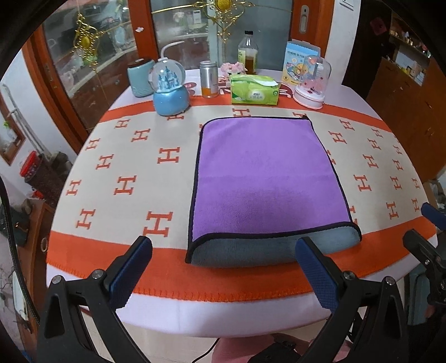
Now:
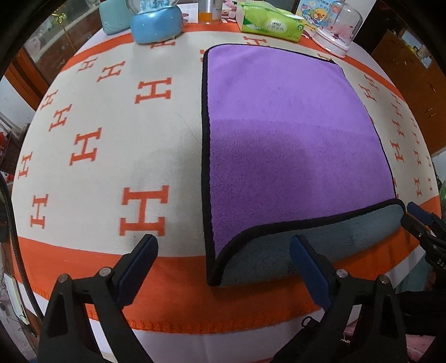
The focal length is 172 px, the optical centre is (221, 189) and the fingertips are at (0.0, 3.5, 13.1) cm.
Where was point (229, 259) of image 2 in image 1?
[196, 247]
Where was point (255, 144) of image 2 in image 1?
[222, 191]
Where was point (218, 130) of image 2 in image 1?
[202, 183]
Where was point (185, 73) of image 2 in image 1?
[188, 143]
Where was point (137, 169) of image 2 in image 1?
[156, 202]
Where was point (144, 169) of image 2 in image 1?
[160, 202]
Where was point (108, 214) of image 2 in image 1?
[136, 224]
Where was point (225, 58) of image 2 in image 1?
[214, 132]
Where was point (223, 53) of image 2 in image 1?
[214, 127]
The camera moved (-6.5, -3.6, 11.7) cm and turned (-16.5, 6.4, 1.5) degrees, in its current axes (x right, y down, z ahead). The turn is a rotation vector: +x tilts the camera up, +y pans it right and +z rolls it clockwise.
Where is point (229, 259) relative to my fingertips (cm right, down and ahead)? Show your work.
Match in image 1: (196, 247)
Lens distortion: small
Corrected for the turn = (196, 247) rotated by (16.5, -6.4, -1.5) degrees = (179, 197)
Disparity in y = 197 − 259 = -62 px
Pixels from centre = 197 − 189 = 8 px
Depth = (focal length × move down − pixels from centre × move ahead) ÷ disparity = (172 × (-3.6) − 8 × 11.7) ÷ (-62) = (-619.2 − 93.6) ÷ (-62) = -712.8 ÷ (-62) = 11.5 cm
Right of the camera ≈ 0.5 cm
Down from the camera ≈ 5.0 cm
From the fingertips = (right, down, depth) − fingertips = (0.5, 5.0, 11.5) − (0.0, 3.5, 13.1) = (0.5, 1.5, -1.6) cm
Between the fingers? maybe
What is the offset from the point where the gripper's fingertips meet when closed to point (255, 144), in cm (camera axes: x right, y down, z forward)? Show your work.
Match in image 1: (222, 191)
Lens distortion: small
Corrected for the turn = (222, 191) rotated by (16.5, -6.4, -1.5) degrees = (202, 140)
Disparity in x = 202 − 255 = -53 px
Pixels from centre = 202 − 221 = -19 px
Depth = (focal length × move right − pixels from centre × move ahead) ÷ disparity = (172 × (-6.5) − (-19) × 11.7) ÷ (-53) = (-1118 − (-222.3)) ÷ (-53) = -895.7 ÷ (-53) = 16.9 cm
Right of the camera = (x − centre x) × depth ÷ focal length = (255 − 221) × 16.9 ÷ 172 = 3.3 cm
Down from the camera = (y − centre y) × depth ÷ focal length = (144 − 189) × 16.9 ÷ 172 = -4.4 cm
From the fingertips = (right, down, depth) − fingertips = (3.3, -4.4, 16.9) − (0.0, 3.5, 13.1) = (3.3, -7.9, 3.8) cm
Between the fingers? no
